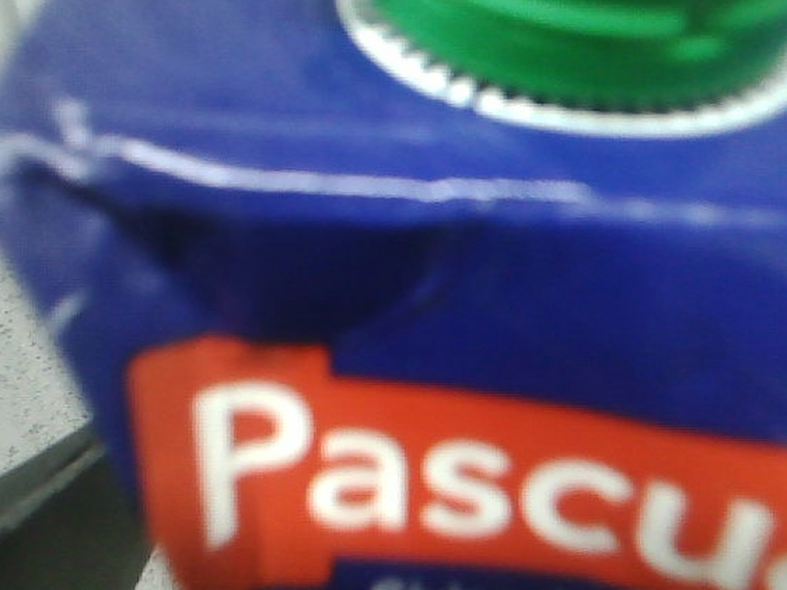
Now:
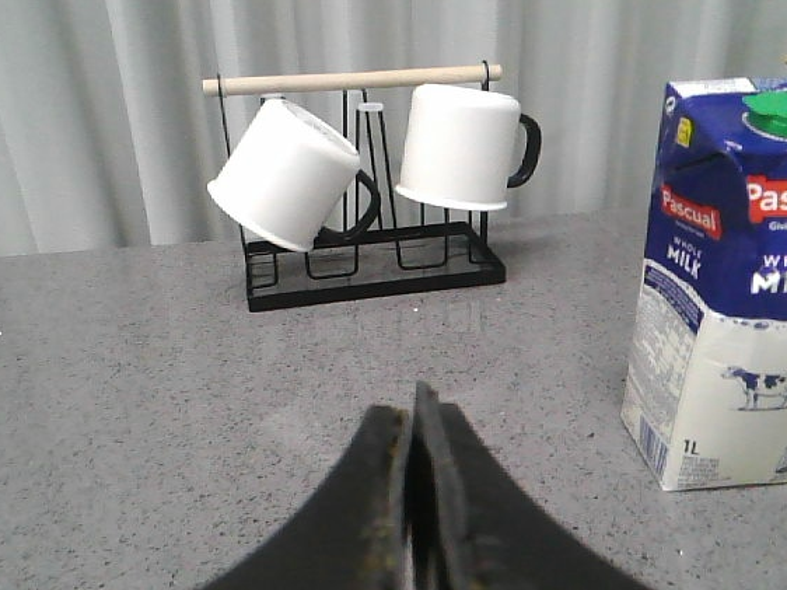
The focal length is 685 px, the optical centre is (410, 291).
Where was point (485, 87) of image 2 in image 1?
out of view
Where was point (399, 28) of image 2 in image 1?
out of view
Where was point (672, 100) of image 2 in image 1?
out of view
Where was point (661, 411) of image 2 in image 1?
out of view
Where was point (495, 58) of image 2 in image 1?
out of view
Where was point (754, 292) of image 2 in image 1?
out of view
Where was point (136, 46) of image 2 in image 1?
out of view
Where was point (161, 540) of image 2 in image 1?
out of view
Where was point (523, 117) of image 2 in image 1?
out of view
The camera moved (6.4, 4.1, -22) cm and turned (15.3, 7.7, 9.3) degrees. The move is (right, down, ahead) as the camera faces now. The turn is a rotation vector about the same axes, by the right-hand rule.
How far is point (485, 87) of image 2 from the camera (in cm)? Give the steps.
Match in image 1: out of view, so can't triangulate
Depth by eye ≈ 59.1 cm
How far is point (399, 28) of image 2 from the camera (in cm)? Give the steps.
Match in image 1: out of view, so can't triangulate
Depth by eye ≈ 68.3 cm
